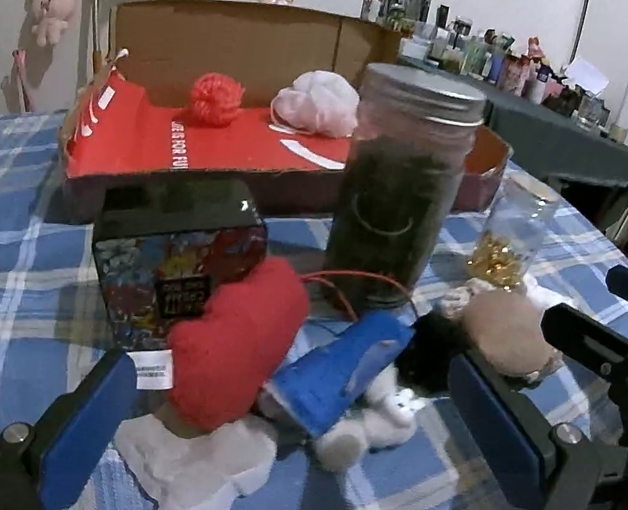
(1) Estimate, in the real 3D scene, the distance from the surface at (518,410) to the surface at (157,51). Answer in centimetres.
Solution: Just about 47.1 cm.
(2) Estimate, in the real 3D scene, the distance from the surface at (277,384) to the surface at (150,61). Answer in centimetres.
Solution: Just about 41.3 cm.
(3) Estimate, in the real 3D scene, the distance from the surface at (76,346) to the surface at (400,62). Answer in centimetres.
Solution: Just about 132.3 cm.
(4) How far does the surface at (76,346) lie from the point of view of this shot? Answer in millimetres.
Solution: Estimated at 150 mm.
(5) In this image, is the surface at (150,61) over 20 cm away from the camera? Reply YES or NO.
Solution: YES.
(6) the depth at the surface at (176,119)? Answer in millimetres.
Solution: Looks like 395 mm.
